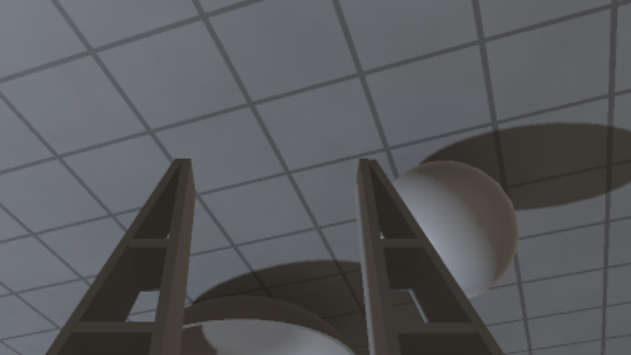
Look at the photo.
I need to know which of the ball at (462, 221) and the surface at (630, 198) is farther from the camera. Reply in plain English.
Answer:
Between the ball at (462, 221) and the surface at (630, 198), the object deeper in the scene is the surface at (630, 198).
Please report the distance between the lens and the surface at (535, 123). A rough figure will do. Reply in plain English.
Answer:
The surface at (535, 123) appears at a camera distance of 31 cm.
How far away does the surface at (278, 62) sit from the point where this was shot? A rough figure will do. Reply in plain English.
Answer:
The range from the camera to the surface at (278, 62) is 27 cm.
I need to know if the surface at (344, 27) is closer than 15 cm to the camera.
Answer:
no
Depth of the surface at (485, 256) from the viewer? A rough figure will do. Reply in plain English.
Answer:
The estimated depth of the surface at (485, 256) from the camera is 28 cm.
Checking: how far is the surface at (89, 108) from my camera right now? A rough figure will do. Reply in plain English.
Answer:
Seen from the camera, the surface at (89, 108) lies at a depth of 28 cm.
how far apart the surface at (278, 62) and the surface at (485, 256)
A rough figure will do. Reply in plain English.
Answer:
The surface at (278, 62) and the surface at (485, 256) sit about 12 cm from each other.
